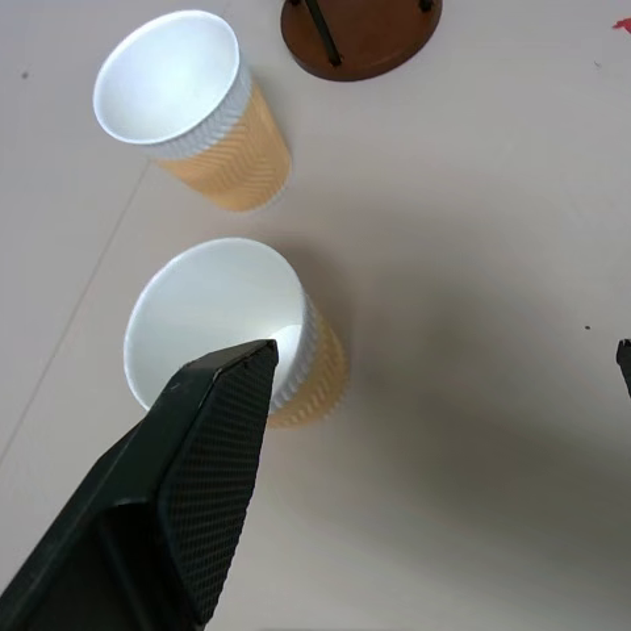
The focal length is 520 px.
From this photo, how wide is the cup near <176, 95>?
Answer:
2.6 in.
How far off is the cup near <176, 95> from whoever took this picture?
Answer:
10.4 in.
